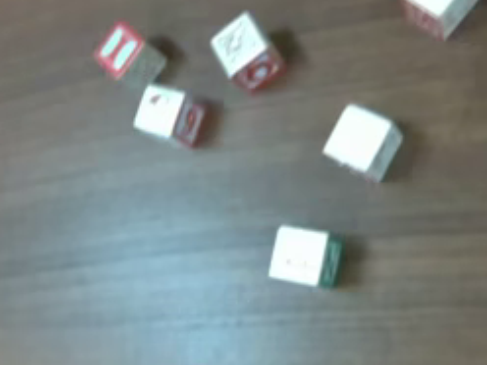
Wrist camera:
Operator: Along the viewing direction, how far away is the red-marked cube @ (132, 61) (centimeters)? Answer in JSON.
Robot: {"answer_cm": 41.9}
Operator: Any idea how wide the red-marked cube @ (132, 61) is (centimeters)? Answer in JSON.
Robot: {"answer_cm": 4.0}
